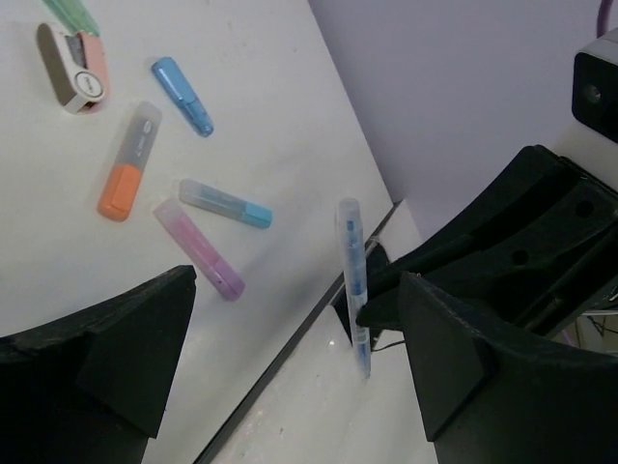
### What is the depth gap between the gripper fingertips and the pink-and-white correction-tape case near (77,70), along the approach direction only?
19.5 cm

### Which direction and how far sideways to align the fingertips with the pink-and-white correction-tape case near (77,70)?
17.2 cm left

